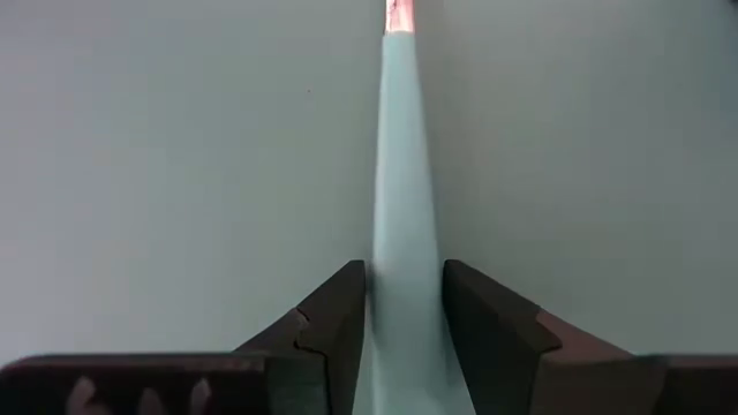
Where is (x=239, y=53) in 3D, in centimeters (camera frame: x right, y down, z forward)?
(-4.0, -4.8, 11.2)

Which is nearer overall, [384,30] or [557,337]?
[557,337]

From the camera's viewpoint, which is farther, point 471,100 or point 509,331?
point 471,100

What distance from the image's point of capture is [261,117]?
0.357ft

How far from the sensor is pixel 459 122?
0.354 ft

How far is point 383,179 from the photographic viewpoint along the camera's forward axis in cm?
10.3

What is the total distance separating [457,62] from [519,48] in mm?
19

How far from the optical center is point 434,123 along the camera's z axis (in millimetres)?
108

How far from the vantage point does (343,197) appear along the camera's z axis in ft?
0.346

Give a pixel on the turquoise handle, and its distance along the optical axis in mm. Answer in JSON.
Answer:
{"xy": [406, 334], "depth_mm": 97}

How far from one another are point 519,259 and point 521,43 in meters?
0.064

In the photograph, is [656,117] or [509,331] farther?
[656,117]

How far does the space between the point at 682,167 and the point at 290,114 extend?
11.3cm

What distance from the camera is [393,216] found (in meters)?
0.101

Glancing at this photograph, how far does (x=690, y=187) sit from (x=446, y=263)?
0.072 m

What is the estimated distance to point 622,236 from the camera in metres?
0.103

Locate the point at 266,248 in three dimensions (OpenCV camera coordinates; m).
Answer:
(-0.029, 0.011, 0.104)

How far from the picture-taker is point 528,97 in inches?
4.25
